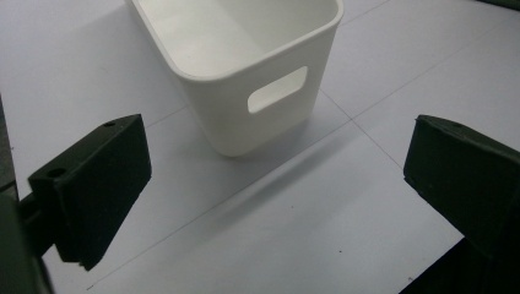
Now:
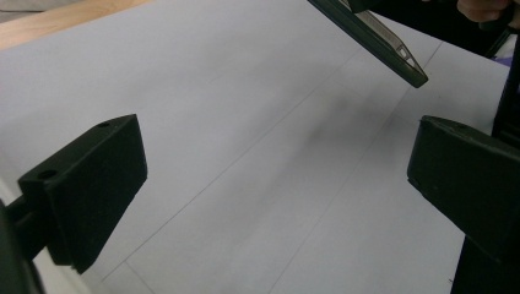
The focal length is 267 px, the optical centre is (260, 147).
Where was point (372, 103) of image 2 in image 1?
out of view
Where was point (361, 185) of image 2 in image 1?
[508, 35]
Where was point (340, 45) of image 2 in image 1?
out of view
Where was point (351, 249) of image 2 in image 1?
[483, 78]
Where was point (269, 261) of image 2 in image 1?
[399, 72]
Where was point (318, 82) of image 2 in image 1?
out of view
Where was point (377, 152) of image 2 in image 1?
out of view
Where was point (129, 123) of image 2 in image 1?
on the gripper
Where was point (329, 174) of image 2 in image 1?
[471, 24]
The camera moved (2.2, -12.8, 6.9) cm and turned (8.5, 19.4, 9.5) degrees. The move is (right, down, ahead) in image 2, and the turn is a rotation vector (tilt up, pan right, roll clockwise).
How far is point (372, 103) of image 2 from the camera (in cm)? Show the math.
Match in image 1: out of view, so can't triangulate
Estimated depth ≈ 33.2 cm
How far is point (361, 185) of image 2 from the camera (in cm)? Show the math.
Match in image 1: (508, 35)
Lens distortion: small
Corrected for the turn = (508, 35) rotated by (-8.5, -19.4, -9.5) degrees = (356, 72)
Parallax in y = 72 − 185 = -113 px
Pixels from centre = 72 − 147 = -75 px
Depth = (focal length × move down − pixels from centre × move ahead) ÷ parallax = (267 × (-12.8) − (-75) × 6.9) ÷ (-113) = (-3417.6 − (-517.5)) ÷ (-113) = -2900.1 ÷ (-113) = 25.7 cm
